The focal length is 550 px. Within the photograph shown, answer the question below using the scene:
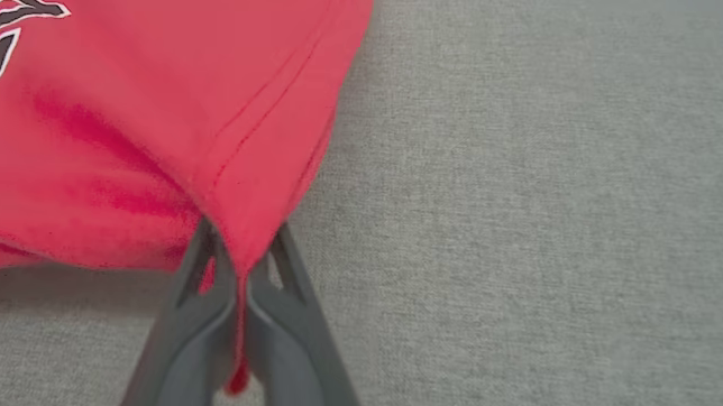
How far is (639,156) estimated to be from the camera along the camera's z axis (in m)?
0.21

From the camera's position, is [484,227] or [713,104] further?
[713,104]

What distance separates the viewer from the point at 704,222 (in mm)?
198

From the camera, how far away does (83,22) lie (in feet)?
0.67

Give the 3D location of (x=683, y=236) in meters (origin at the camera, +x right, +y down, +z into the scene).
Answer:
(0.096, 0.010, 0.194)

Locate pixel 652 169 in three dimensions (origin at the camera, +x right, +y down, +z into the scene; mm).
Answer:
(95, -12, 208)

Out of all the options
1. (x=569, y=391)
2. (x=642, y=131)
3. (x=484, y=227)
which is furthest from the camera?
(x=642, y=131)

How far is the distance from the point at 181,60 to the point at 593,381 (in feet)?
0.51

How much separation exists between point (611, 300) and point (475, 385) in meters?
0.05

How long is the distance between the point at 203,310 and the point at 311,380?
0.061 ft

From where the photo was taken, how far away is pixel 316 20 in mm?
216

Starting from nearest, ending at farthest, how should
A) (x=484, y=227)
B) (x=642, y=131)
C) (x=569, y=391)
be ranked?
(x=569, y=391)
(x=484, y=227)
(x=642, y=131)

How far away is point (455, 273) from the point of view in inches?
6.98

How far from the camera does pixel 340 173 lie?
0.19 m

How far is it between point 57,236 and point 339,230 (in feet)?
0.28

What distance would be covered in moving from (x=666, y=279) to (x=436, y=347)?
0.237ft

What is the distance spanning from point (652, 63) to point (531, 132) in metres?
0.07

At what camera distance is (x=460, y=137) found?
21.0 cm

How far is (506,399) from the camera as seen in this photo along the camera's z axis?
15.8cm

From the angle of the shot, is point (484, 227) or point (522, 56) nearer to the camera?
point (484, 227)

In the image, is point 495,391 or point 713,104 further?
point 713,104

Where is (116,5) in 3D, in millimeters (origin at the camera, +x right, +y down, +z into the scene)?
(-101, -83, 211)

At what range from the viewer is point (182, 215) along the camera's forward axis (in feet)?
0.45
